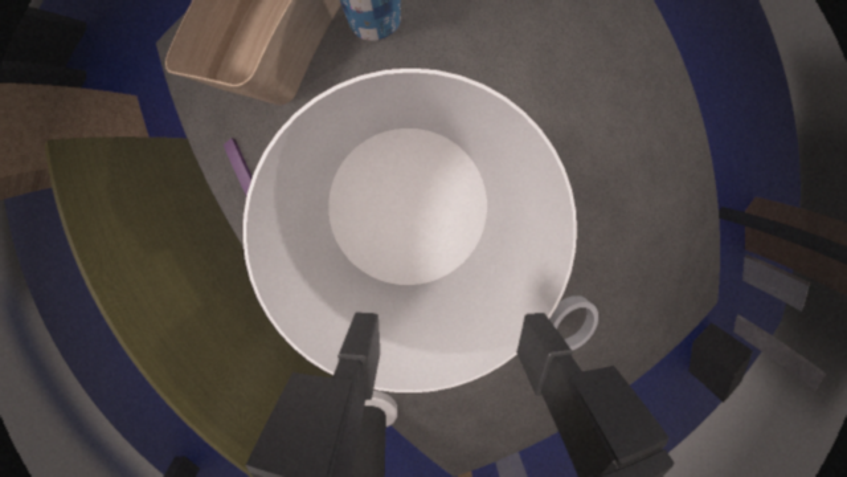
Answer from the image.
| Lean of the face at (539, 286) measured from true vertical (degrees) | 3 |
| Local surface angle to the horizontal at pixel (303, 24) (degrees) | 90 |
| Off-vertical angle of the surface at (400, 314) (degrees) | 4 |
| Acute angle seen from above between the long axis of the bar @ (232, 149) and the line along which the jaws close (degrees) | 62 |
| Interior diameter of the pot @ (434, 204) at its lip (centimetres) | 22.7 |
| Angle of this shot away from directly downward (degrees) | 15 |
